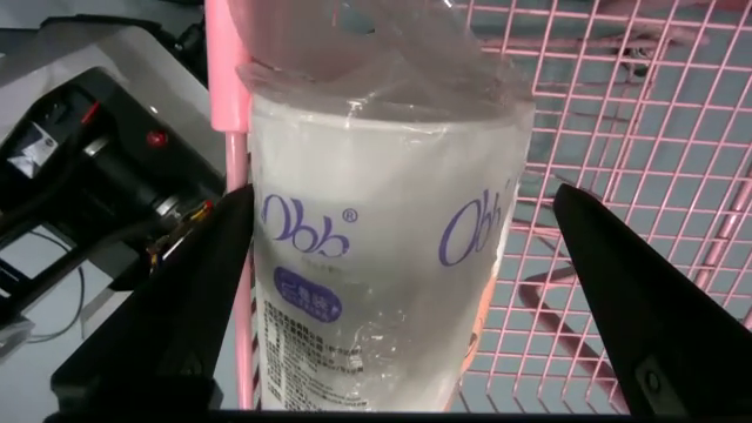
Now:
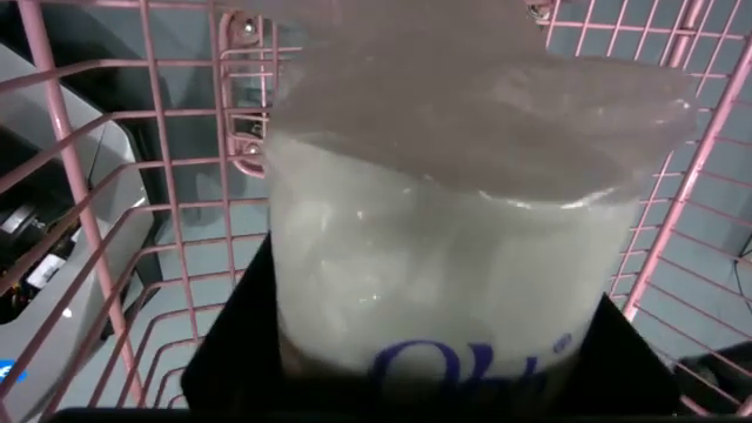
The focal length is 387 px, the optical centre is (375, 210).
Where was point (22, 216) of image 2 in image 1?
[169, 205]
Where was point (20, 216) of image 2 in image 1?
[168, 205]
